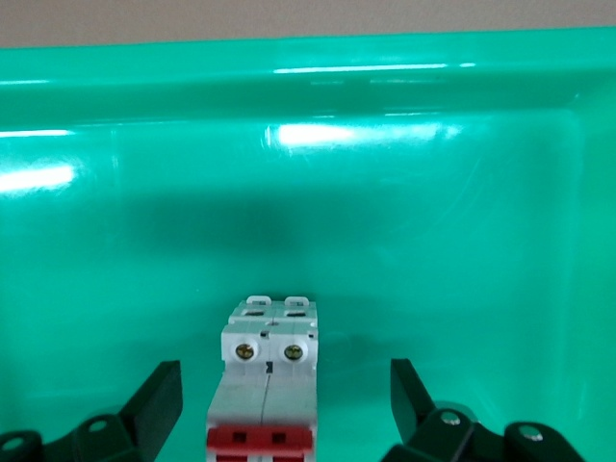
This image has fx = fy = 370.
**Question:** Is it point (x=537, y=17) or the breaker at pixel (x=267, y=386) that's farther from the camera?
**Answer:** point (x=537, y=17)

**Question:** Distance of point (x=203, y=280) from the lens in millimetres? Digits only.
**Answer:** 172

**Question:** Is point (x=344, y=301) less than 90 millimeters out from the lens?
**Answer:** No.

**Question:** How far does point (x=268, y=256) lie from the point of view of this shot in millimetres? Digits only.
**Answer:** 171

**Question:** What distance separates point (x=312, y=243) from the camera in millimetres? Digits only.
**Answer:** 170

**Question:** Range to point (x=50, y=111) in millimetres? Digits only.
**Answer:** 152

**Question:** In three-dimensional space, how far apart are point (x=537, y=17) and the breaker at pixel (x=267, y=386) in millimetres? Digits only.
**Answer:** 182

